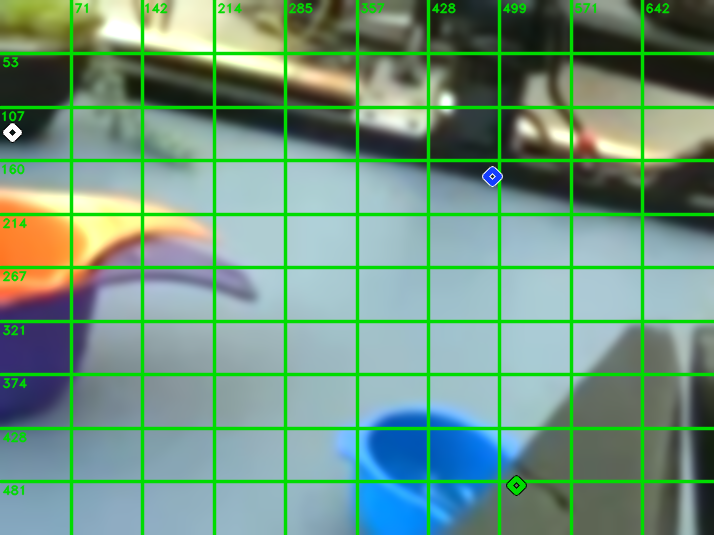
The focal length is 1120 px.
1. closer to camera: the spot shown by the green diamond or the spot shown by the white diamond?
The spot shown by the green diamond
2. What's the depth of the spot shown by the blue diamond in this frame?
75.7 centimetres
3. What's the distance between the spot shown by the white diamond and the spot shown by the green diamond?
62.0 centimetres
